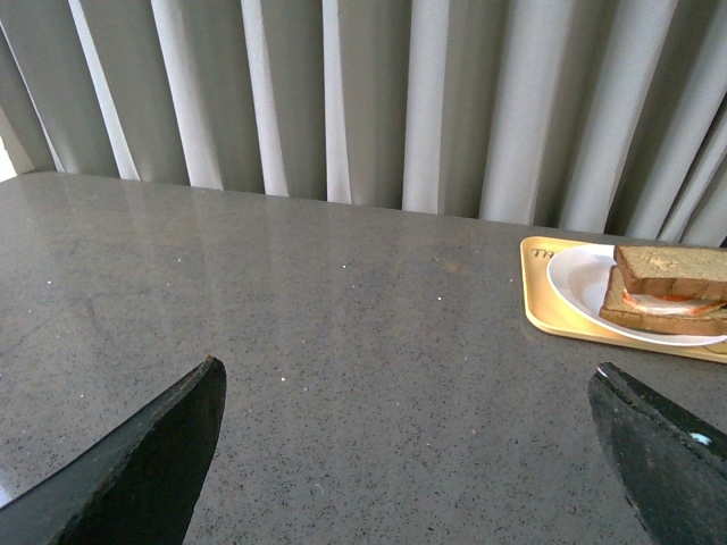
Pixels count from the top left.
Which one is closer to the lens, the spot at <31, 181> or the spot at <504, 132>, in this image?
the spot at <504, 132>
How far into the scene is the spot at <517, 355>, counting from the camera?
approximately 459 millimetres
which one is more distant the spot at <688, 454> or the spot at <410, 462>
the spot at <410, 462>
